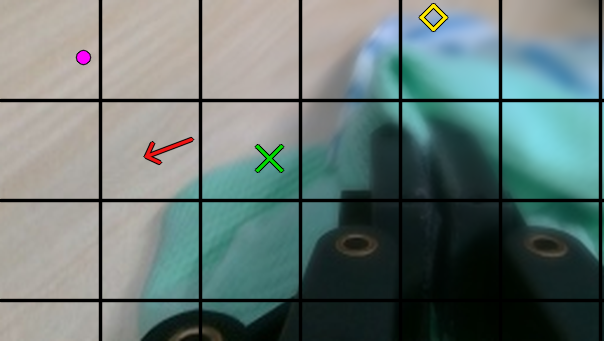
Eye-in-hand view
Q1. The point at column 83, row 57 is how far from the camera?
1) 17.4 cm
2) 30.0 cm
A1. 1) 17.4 cm

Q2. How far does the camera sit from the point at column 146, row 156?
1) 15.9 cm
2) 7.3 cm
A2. 1) 15.9 cm

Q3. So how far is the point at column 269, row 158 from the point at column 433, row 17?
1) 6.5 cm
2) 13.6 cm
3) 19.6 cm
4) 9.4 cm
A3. 4) 9.4 cm

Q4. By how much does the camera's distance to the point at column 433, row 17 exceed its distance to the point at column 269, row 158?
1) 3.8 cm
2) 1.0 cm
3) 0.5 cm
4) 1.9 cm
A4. 1) 3.8 cm

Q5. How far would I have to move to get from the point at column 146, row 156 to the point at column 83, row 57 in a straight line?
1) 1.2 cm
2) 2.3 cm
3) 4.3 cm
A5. 3) 4.3 cm

